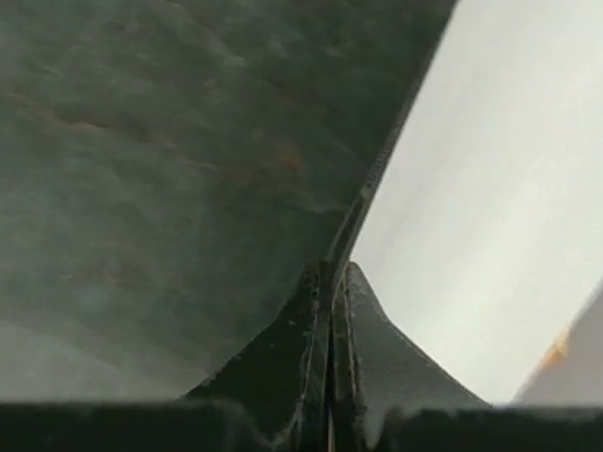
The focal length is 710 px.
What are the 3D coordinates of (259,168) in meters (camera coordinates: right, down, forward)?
(-0.018, -0.026, 0.315)

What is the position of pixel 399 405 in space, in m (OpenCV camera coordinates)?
(0.010, 0.019, 0.075)

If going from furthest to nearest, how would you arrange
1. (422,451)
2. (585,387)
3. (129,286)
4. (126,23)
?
1. (585,387)
2. (129,286)
3. (126,23)
4. (422,451)

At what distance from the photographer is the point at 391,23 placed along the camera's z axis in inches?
13.27

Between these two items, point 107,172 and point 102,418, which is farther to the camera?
point 107,172

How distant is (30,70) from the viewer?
0.816 ft

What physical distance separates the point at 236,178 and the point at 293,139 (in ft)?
0.11

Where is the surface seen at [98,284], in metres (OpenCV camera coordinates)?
(-0.080, 0.023, 0.285)

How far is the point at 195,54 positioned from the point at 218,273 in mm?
96

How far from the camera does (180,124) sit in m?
0.29

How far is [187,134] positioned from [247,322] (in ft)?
0.31

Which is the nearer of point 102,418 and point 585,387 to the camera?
point 102,418

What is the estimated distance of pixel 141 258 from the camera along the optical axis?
0.29 meters

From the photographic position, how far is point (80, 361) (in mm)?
290

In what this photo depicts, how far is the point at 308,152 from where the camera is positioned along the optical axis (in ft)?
1.08

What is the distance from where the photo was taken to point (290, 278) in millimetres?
342

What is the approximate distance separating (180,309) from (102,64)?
0.358 ft

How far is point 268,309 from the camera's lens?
13.33 inches

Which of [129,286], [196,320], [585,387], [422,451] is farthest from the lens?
[585,387]

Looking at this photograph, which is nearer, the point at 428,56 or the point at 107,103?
the point at 107,103

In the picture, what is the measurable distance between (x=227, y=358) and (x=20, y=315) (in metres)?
0.10

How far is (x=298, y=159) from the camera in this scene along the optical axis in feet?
1.07
